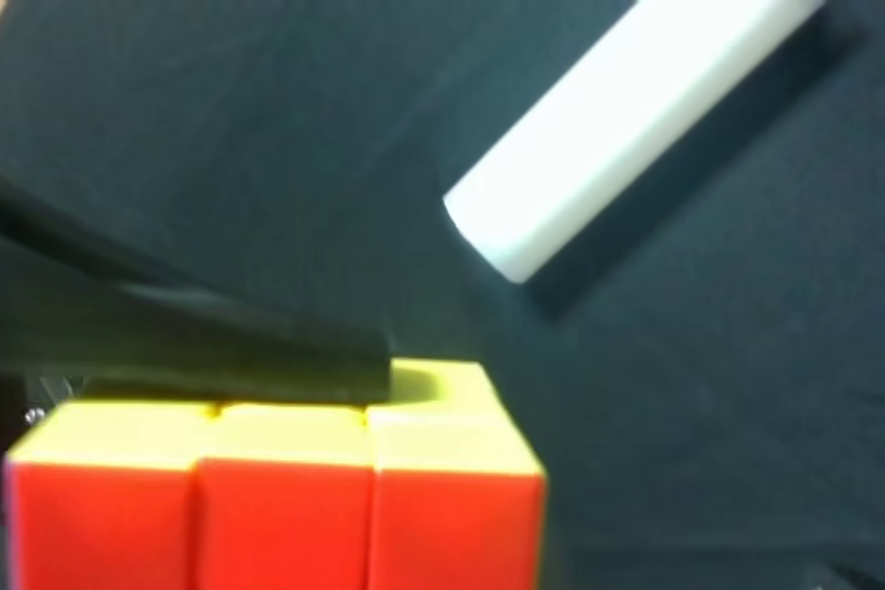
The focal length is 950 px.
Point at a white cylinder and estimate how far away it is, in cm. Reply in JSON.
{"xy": [674, 55], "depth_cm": 32.8}
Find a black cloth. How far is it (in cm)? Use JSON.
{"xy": [688, 366], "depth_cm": 36.3}
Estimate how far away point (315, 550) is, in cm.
10.0
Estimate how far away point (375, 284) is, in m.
0.435
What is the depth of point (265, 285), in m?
0.470
